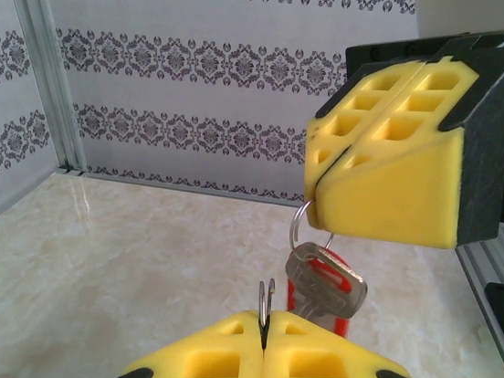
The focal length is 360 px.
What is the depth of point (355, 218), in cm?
9.7
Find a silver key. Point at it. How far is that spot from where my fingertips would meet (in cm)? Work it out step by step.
Where the fingertips would meet: pixel (264, 331), depth ~ 9.4 cm
Silver key: pixel (325, 298), depth ~ 10.6 cm
Forward = object depth - fingertip depth = 10.6 - 9.4 = 1.2 cm
Right of the fingertips ~ 1.8 cm
Down from the fingertips ~ -0.5 cm
Total distance = sqrt(forward**2 + right**2 + down**2) = sqrt(1.2**2 + 1.8**2 + (-0.5)**2) = 2.2 cm
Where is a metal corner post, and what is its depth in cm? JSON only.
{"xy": [59, 119], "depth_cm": 68.4}
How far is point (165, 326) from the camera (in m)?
0.404
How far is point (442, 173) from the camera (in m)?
0.090
